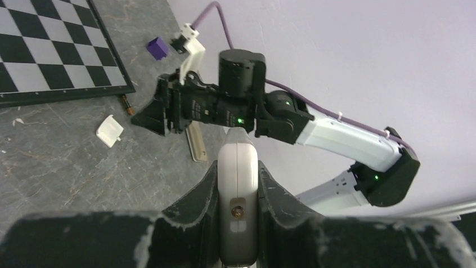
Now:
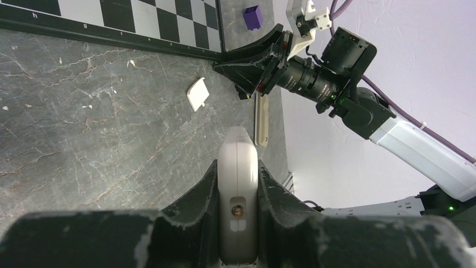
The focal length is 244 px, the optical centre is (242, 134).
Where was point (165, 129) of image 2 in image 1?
[78, 171]
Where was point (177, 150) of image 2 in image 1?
[98, 188]
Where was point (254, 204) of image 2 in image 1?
on the gripper
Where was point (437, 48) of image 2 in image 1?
[328, 32]
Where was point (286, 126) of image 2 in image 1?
hidden
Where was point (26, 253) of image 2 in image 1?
on the gripper
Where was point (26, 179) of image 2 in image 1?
out of view
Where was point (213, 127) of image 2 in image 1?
[137, 157]
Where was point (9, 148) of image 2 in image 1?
out of view
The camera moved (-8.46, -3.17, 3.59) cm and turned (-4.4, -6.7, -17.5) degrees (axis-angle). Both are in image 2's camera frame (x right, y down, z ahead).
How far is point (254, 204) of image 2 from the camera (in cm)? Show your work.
In image 1: it moves with the camera, so can't triangulate
Depth by eye ≈ 8.3 cm
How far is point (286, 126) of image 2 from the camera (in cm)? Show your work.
In image 1: hidden, so can't triangulate
Depth by eye ≈ 84.5 cm
